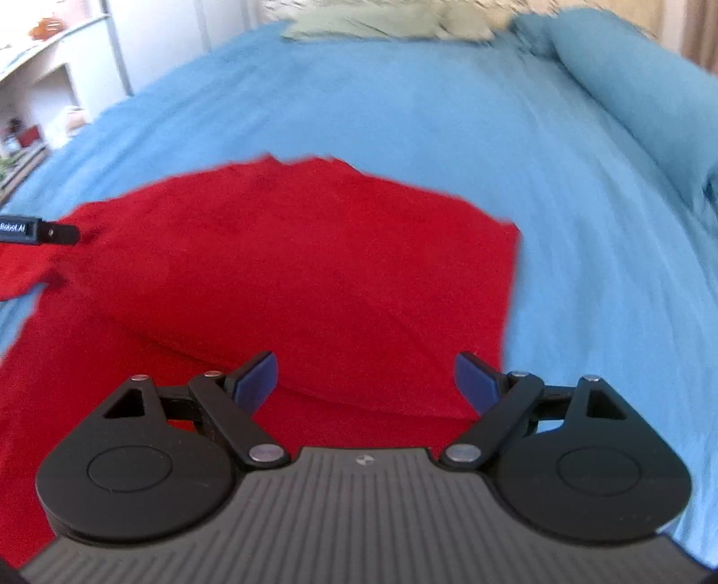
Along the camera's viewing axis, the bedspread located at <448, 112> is 0.422 metres out.
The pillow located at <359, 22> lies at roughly 0.759 metres from the camera.
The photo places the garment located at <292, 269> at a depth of 0.218 metres.
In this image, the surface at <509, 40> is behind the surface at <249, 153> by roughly 0.493 metres.
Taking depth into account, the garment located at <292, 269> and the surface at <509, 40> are 1.156 metres apart.
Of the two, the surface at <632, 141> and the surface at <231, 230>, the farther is the surface at <632, 141>.
